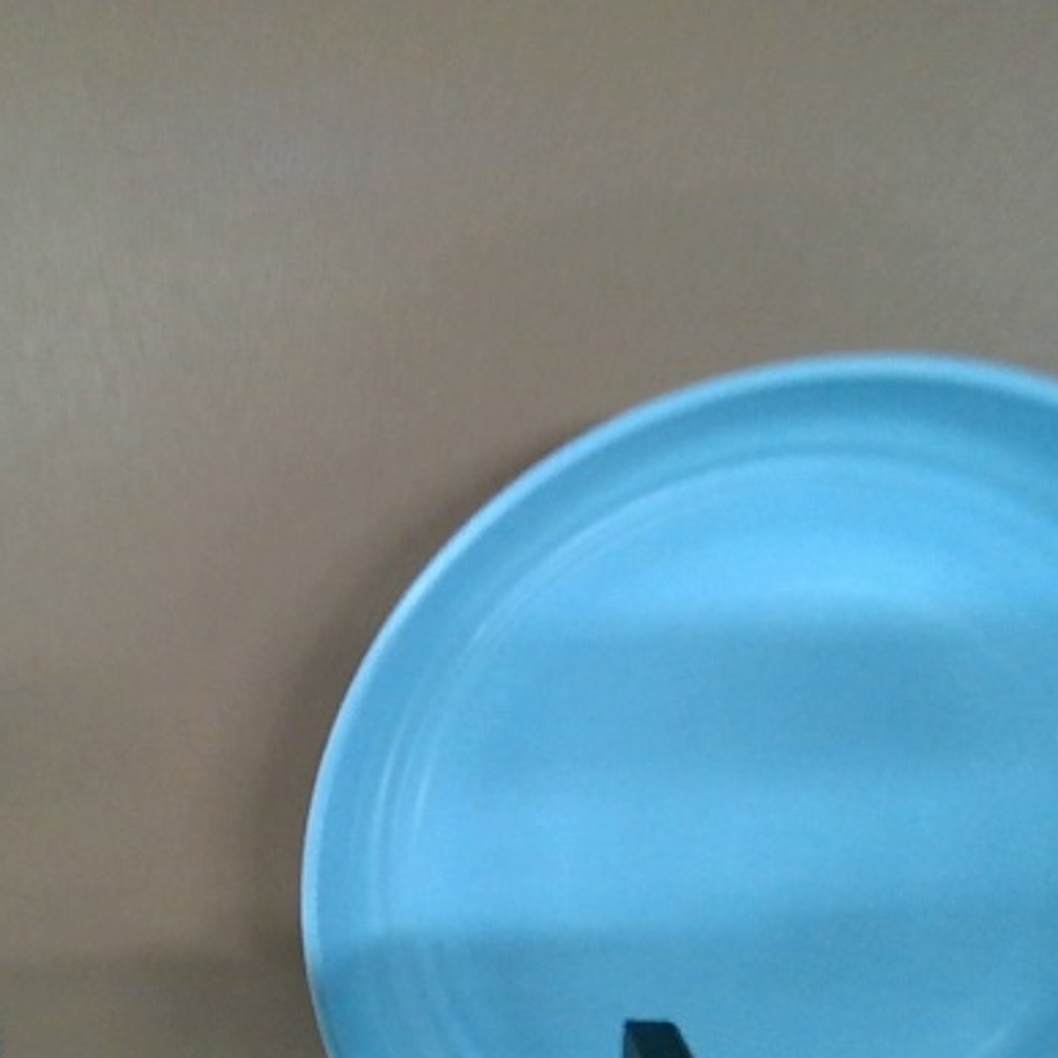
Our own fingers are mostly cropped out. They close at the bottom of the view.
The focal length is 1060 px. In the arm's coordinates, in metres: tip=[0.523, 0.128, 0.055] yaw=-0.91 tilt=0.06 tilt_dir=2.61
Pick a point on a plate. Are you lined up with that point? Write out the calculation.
Plate: pixel (794, 821)
Going straight down, the gripper lands at: (343, 936)
Offset right in the image ≈ 0.090 m
Offset up in the image ≈ 0.020 m
Image right, in the arm's axes = (cos(yaw), sin(yaw)) = (cos(-0.91), sin(-0.91)) = (0.614, -0.790)
Image up, in the arm's axes = (-sin(yaw), cos(yaw)) = (0.790, 0.614)
Move = offset right × image right + offset up × image up = 0.090 × (0.614, -0.790) + 0.020 × (0.790, 0.614) = (0.071, -0.059) m
Target = tip + move = (0.523, 0.128) + (0.071, -0.059) = (0.594, 0.069) m
Distance to move = √(0.071² + (-0.059)²) = 0.092 m
Lined up (within 0.02 m)? 0.092 ≥ 0.02, so no
